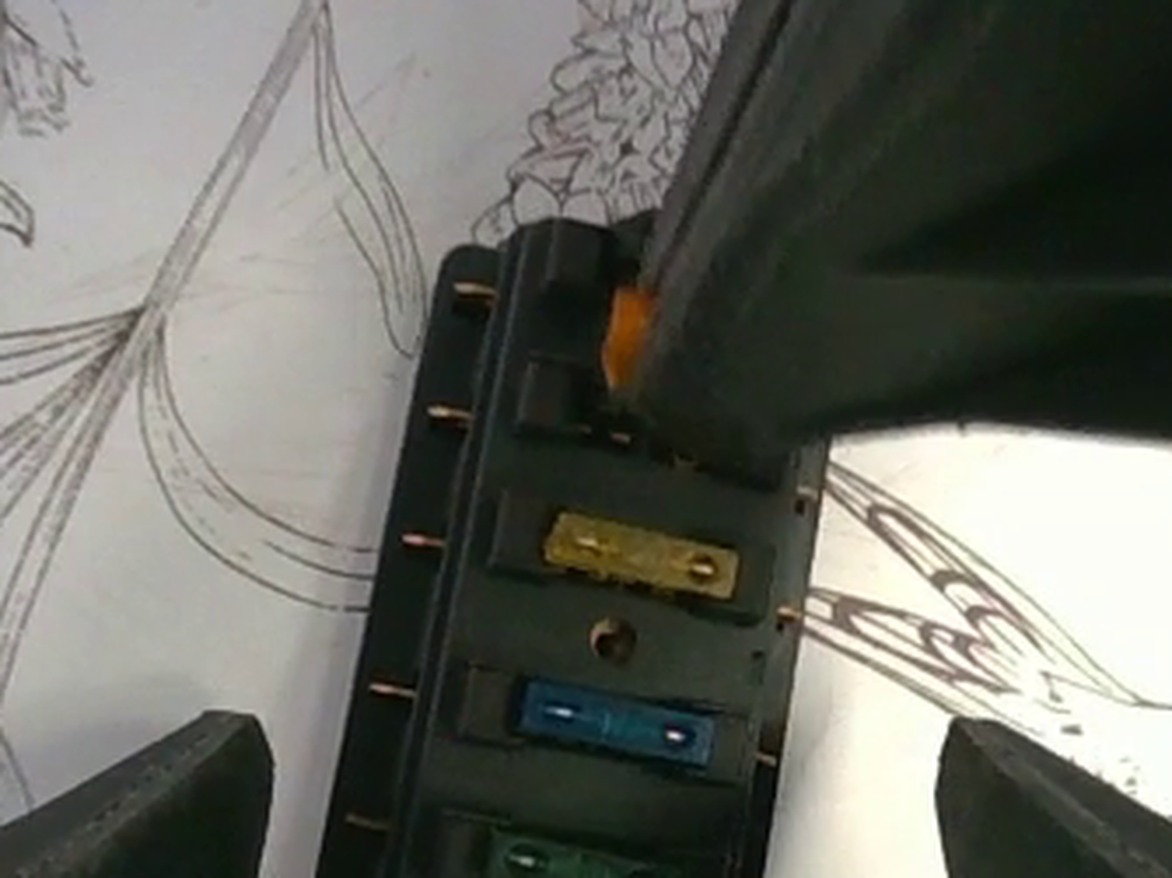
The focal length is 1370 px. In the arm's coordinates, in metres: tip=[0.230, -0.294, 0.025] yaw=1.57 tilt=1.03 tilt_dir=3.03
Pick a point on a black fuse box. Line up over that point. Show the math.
Black fuse box: pixel (565, 729)
Spot straight below the gripper: (553, 743)
Gap right in the picture ≈ 0.000 m
Gap up in the picture ≈ 0.001 m
Picture right, in the arm's axes = (cos(yaw), sin(yaw)) = (cos(1.57), sin(1.57)) = (0.001, 1.000)
Picture up, in the arm's axes = (-sin(yaw), cos(yaw)) = (-1.000, 0.001)
Move = gap right · picture right + gap up · picture up = 0.000 · (0.001, 1.000) + 0.001 · (-1.000, 0.001) = (-0.001, 0.000) m
Target = tip + move = (0.230, -0.294) + (-0.001, 0.000) = (0.229, -0.294) m
Length of the move = √((-0.001)² + 0.000²) = 0.001 m
Lined up to begin with (within 0.02 m)? 0.001 < 0.02, so yes
